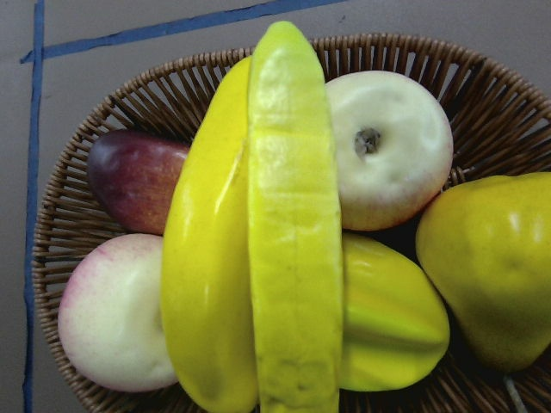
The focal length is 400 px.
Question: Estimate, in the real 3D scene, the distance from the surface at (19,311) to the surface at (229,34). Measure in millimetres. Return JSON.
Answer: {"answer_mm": 258}

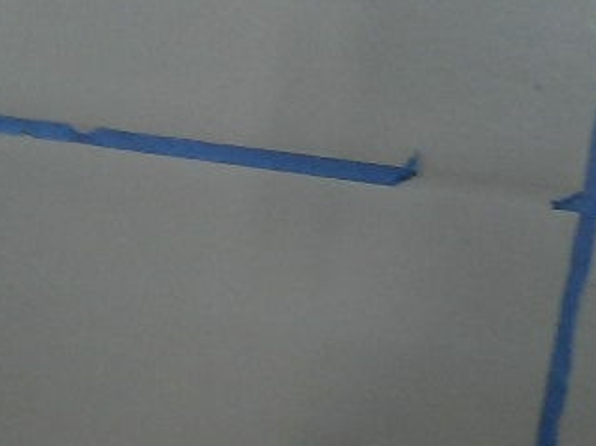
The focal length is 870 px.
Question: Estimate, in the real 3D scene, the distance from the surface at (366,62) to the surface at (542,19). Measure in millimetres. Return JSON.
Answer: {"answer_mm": 88}

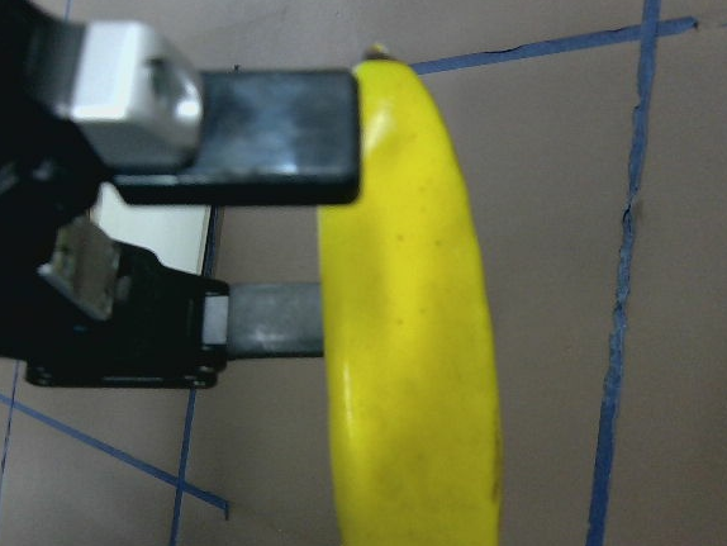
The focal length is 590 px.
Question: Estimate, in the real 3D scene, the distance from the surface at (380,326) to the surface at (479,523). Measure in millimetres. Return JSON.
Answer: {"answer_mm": 44}

